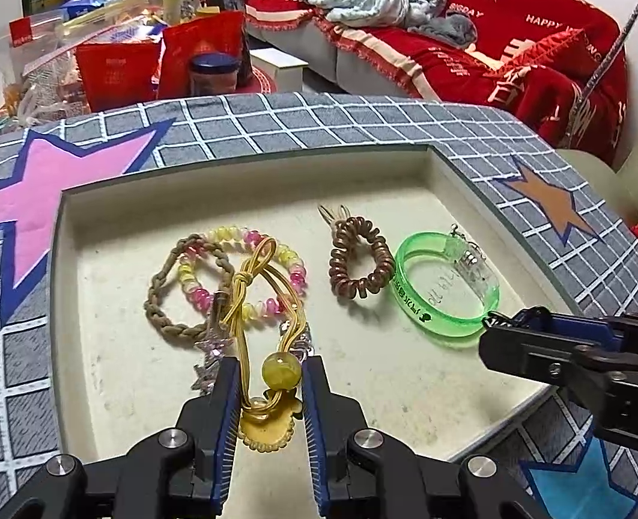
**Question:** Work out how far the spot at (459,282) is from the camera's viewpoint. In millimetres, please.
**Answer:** I'd say 242 millimetres.

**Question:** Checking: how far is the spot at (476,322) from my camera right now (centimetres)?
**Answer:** I'd say 20 centimetres.

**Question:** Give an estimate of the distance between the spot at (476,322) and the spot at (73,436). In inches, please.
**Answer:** Around 8 inches.

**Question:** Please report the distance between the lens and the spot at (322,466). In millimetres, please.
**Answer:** 74 millimetres, roughly.

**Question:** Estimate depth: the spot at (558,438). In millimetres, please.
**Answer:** Looks like 176 millimetres.

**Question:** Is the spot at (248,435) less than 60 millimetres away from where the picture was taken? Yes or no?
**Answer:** no

